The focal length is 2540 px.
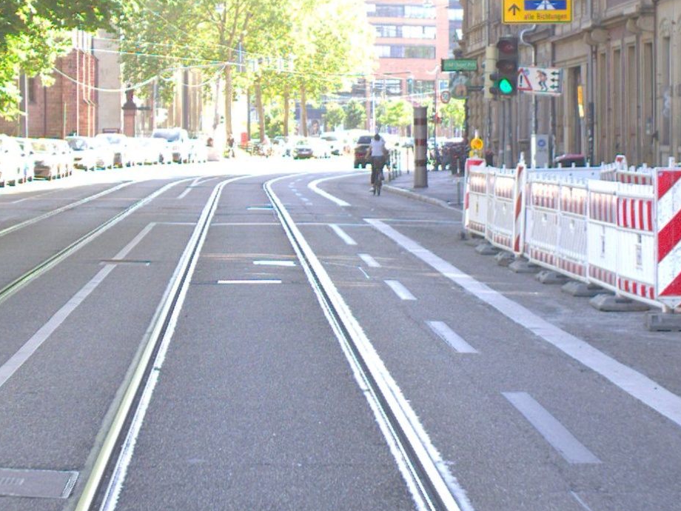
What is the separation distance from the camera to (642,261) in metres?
22.6

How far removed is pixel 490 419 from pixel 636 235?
32.1ft

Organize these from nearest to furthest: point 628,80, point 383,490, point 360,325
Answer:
point 383,490
point 360,325
point 628,80

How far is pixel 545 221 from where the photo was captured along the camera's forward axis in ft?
97.8

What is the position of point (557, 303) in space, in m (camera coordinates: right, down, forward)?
(1.92, 0.41, 22.50)

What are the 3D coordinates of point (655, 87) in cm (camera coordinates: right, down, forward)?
(610, -324, 4927)

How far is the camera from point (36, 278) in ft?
83.2

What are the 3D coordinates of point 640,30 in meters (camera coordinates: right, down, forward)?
(5.98, -4.44, 50.66)

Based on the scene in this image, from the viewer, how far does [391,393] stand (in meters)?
14.7

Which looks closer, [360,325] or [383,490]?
[383,490]

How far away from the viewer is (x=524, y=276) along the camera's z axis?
26632 millimetres

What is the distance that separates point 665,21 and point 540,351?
2929 centimetres

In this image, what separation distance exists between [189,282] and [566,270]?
418 centimetres

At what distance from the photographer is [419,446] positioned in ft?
40.5

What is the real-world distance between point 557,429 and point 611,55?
41.1m

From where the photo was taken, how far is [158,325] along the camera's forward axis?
768 inches

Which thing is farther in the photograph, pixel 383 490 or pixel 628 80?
pixel 628 80

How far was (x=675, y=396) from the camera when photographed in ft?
47.5

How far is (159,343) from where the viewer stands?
1818 cm

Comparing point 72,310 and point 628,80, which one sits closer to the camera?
point 72,310

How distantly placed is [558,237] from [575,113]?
32782mm

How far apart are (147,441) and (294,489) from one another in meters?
1.71

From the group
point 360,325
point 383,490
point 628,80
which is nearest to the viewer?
point 383,490
